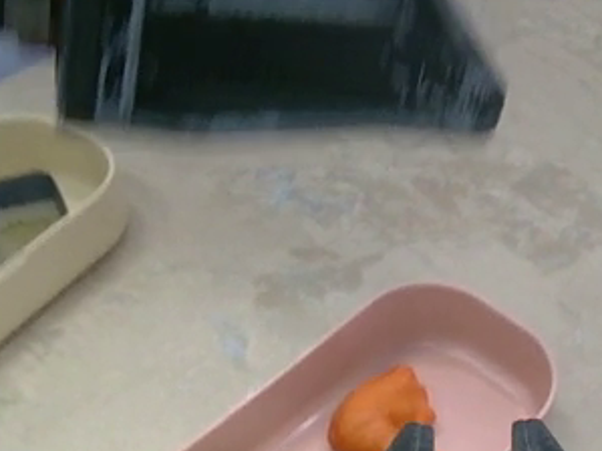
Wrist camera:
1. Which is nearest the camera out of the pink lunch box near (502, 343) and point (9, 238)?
the pink lunch box near (502, 343)
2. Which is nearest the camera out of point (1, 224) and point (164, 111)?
point (164, 111)
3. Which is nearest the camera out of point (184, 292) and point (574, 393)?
point (574, 393)
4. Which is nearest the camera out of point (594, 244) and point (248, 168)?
point (594, 244)
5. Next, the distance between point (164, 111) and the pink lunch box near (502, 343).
29.0 cm
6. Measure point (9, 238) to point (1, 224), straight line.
1.0 cm
